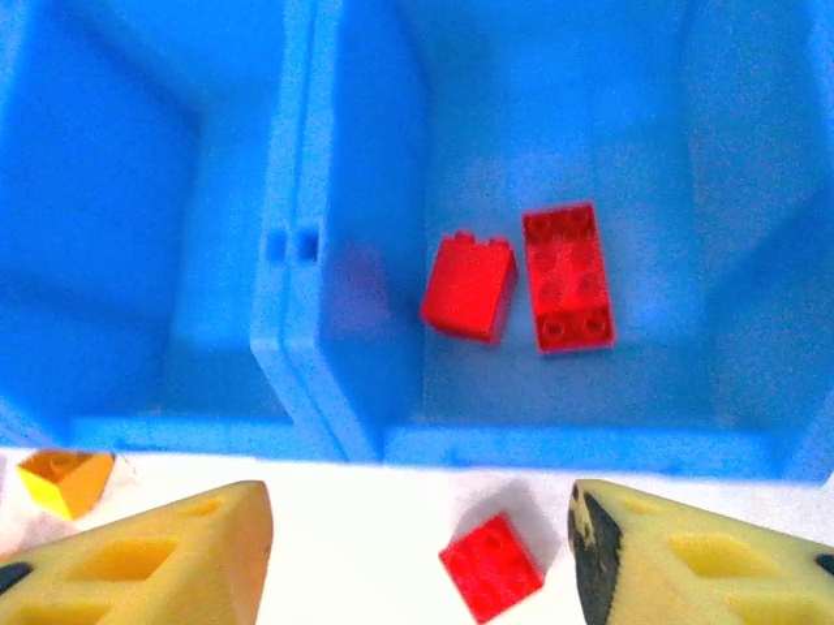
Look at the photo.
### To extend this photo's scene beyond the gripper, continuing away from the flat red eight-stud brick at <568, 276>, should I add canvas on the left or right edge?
left

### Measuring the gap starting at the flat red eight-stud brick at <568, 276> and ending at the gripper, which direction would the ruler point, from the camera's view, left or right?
left

